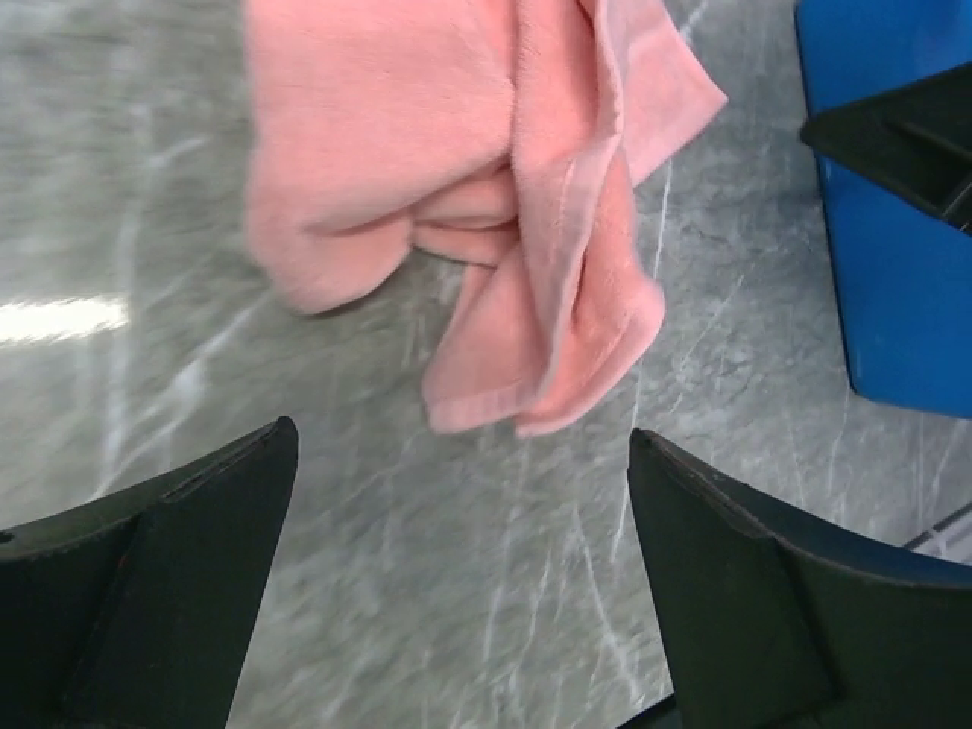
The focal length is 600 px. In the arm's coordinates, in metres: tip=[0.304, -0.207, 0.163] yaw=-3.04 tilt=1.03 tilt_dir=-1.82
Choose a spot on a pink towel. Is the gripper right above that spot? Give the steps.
Pink towel: pixel (480, 132)
Going straight down, the gripper lands at: (311, 418)
Gap right in the image ≈ 0.050 m
Gap up in the image ≈ 0.123 m
Image right, in the arm's axes = (cos(yaw), sin(yaw)) = (cos(-3.04), sin(-3.04)) = (-0.995, -0.101)
Image up, in the arm's axes = (-sin(yaw), cos(yaw)) = (0.101, -0.995)
Move = gap right × image right + gap up × image up = 0.050 × (-0.995, -0.101) + 0.123 × (0.101, -0.995) = (-0.037, -0.127) m
Target = tip + move = (0.304, -0.207) + (-0.037, -0.127) = (0.267, -0.334) m
Length of the move = √((-0.037)² + (-0.127)²) = 0.132 m
Lined up (within 0.02 m)? 0.132 ≥ 0.02, so no
